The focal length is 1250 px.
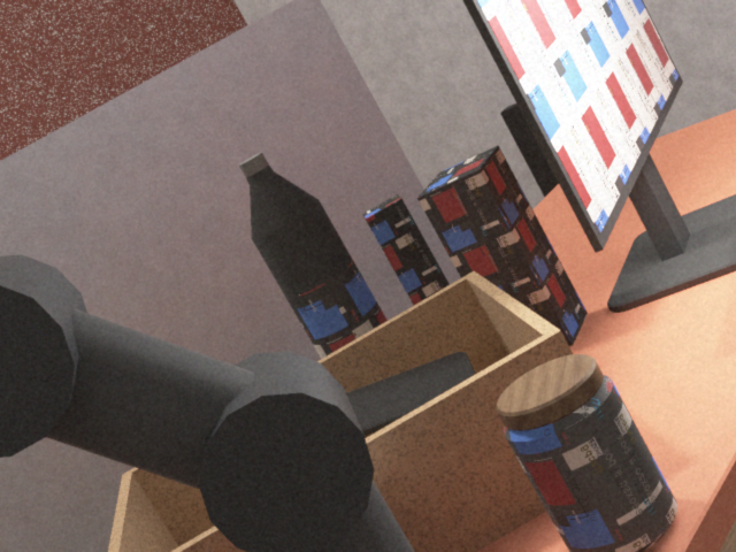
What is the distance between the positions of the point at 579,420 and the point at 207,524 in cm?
53.3

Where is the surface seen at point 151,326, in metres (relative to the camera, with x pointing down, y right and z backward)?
(0.069, -0.297, -1.711)

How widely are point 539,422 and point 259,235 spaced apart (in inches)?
24.51

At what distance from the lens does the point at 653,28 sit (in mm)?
1527

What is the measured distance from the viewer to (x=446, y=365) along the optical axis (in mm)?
1193

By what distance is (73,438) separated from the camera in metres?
0.73

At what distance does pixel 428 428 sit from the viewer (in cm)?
94.5

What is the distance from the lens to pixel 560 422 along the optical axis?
2.686 ft

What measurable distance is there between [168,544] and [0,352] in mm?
547

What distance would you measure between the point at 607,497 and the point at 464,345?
425 mm

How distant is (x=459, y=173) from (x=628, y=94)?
210mm

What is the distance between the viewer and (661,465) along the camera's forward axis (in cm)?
94.1

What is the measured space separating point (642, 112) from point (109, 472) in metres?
0.80

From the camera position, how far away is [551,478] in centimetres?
83.3

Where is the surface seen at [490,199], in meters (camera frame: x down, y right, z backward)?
(-0.075, 0.121, -1.237)

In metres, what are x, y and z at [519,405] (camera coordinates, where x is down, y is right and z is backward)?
(0.086, 0.101, -0.837)

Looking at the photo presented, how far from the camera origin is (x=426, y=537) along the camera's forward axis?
0.96 metres

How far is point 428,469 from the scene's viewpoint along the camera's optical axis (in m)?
0.95
